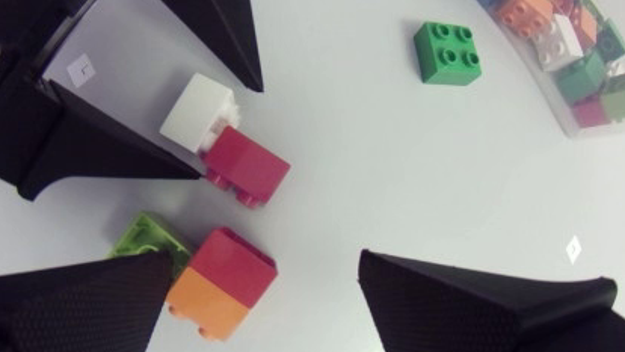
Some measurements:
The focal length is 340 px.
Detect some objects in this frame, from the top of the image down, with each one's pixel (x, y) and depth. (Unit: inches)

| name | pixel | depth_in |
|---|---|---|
| lime green toy block | [447, 55] | 6.4 |
| white toy block | [206, 106] | 5.6 |
| red toy block | [234, 160] | 5.5 |
| green toy block | [147, 233] | 5.8 |
| red toy block | [225, 259] | 5.2 |
| orange toy block | [195, 298] | 5.1 |

